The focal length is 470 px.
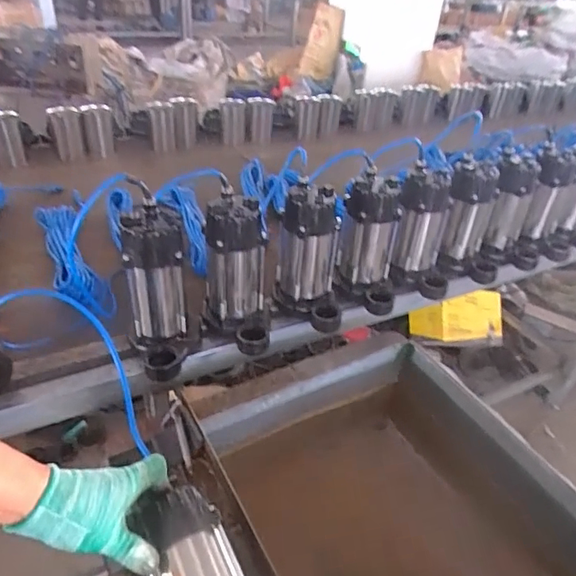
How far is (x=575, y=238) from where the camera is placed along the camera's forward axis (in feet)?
3.792

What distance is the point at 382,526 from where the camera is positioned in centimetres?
73.9

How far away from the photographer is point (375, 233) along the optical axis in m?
0.884

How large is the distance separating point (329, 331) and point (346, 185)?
304mm

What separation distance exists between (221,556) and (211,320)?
1.403ft

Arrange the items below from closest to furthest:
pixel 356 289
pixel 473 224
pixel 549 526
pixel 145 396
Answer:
pixel 549 526
pixel 145 396
pixel 356 289
pixel 473 224

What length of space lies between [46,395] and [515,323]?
6.018 ft

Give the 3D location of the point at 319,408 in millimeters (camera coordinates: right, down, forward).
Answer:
(56, 214, 844)

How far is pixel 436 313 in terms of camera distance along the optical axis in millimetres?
1757

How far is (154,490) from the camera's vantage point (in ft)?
1.688

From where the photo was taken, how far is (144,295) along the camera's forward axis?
0.750m

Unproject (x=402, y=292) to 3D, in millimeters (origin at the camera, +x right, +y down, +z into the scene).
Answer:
(237, 9, 980)

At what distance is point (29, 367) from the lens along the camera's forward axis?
0.759 metres

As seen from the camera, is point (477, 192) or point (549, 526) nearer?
point (549, 526)

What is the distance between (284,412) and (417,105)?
1.525 m

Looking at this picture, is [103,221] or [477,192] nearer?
[477,192]

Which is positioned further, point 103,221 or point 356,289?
point 103,221

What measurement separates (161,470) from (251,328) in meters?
0.338

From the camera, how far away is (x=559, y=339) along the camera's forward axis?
6.409 ft

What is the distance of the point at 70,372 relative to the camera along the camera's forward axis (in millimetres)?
759

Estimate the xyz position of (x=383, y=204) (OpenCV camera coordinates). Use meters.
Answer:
(0.172, -0.150, 0.856)

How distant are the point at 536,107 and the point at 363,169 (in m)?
1.656

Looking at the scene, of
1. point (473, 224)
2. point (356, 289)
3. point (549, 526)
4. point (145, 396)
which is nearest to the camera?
point (549, 526)
